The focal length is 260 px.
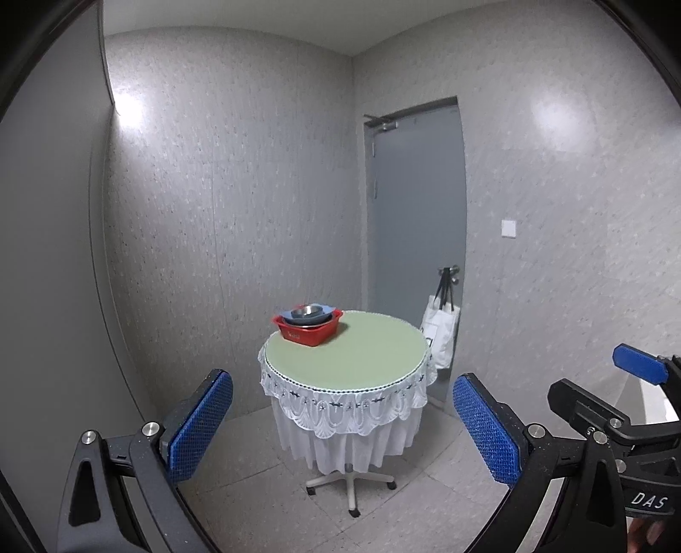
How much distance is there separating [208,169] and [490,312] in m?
1.57

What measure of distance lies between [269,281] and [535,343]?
4.677 ft

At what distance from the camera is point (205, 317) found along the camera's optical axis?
1.26 m

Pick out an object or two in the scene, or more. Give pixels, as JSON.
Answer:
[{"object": "round table", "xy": [366, 357]}, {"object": "steel bowl", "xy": [309, 313]}, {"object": "closed door", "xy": [415, 238]}]

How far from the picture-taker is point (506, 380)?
1.14 metres

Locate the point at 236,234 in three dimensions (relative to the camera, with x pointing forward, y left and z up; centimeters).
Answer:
(130.4, 54.8, 25.5)

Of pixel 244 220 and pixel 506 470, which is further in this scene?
pixel 244 220

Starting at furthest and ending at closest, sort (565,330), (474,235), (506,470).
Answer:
1. (474,235)
2. (565,330)
3. (506,470)

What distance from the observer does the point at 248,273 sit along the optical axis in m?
1.39

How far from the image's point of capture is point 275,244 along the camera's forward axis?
1458 mm

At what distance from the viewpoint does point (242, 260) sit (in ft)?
4.43

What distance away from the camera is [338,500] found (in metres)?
0.92

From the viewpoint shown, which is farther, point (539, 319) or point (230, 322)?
point (230, 322)

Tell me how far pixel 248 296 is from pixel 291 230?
0.45 meters

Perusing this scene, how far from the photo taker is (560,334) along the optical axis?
35.24 inches

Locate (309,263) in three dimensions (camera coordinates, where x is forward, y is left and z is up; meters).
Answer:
(1.632, 0.201, 0.126)

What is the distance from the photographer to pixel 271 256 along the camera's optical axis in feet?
4.78

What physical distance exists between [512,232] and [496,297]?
330mm
